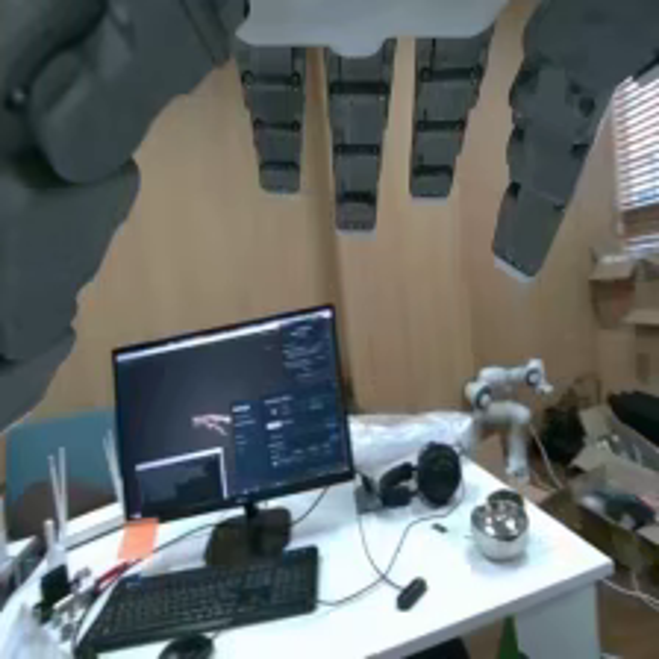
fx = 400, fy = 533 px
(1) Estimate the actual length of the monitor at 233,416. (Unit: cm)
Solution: Approximately 53.2 cm
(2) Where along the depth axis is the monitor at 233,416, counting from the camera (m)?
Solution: Approximately 0.966 m
